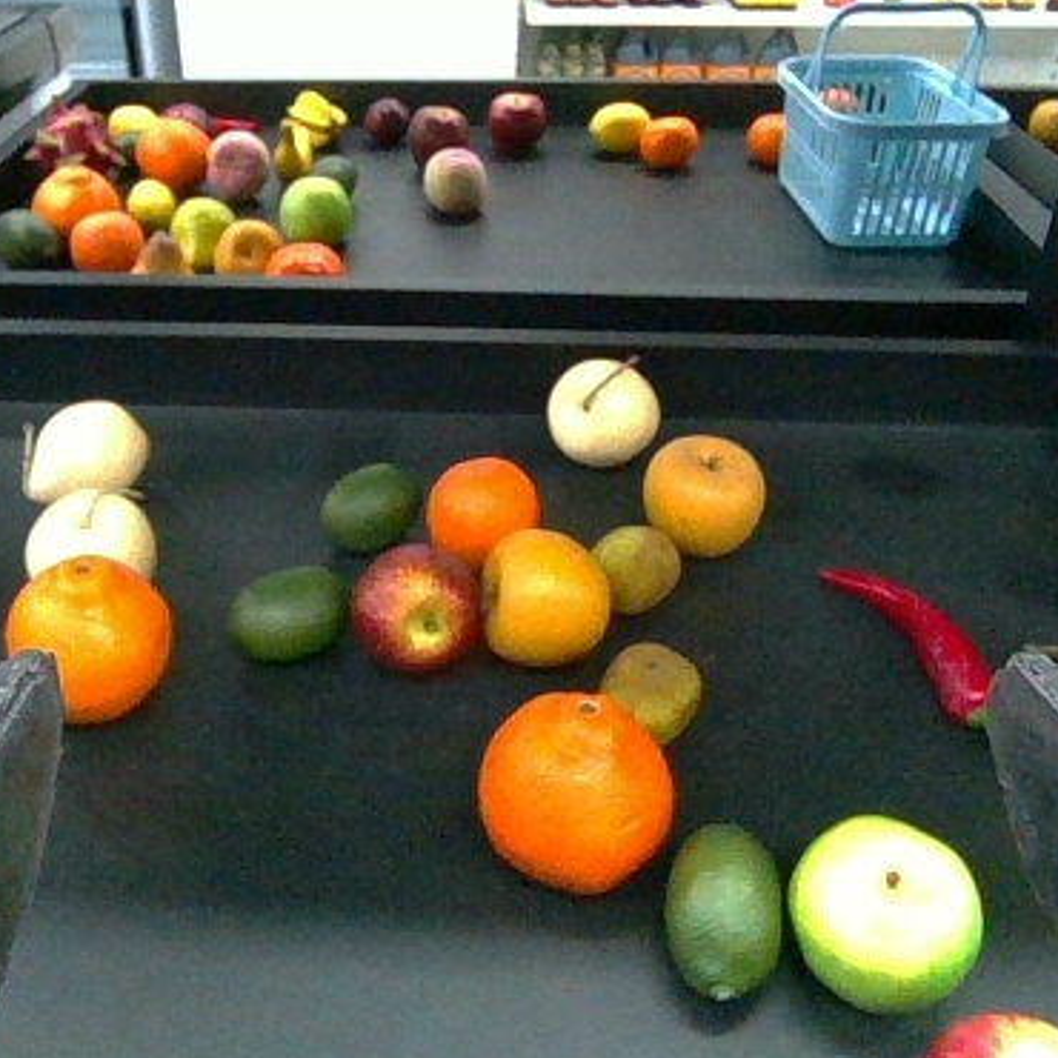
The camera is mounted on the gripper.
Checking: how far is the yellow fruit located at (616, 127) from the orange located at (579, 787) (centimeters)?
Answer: As the crow flies, the yellow fruit located at (616, 127) to the orange located at (579, 787) is 121.5 cm.
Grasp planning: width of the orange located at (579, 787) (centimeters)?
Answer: The width of the orange located at (579, 787) is 9.8 cm.
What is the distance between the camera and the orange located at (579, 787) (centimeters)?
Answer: In this image, the depth of the orange located at (579, 787) is roughly 54.5 cm.
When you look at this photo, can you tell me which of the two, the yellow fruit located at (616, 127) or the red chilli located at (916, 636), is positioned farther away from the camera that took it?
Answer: Out of the yellow fruit located at (616, 127) and the red chilli located at (916, 636), the one further from the camera is the yellow fruit.
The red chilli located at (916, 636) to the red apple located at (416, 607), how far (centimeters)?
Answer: The estimated distance from the red apple located at (416, 607) to the red chilli located at (916, 636) is 31.8 cm.
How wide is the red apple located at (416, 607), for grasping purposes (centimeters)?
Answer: In reality, the red apple located at (416, 607) is 7.6 cm wide.
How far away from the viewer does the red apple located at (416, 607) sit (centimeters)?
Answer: The distance between the lens and the red apple located at (416, 607) is 68.0 cm.
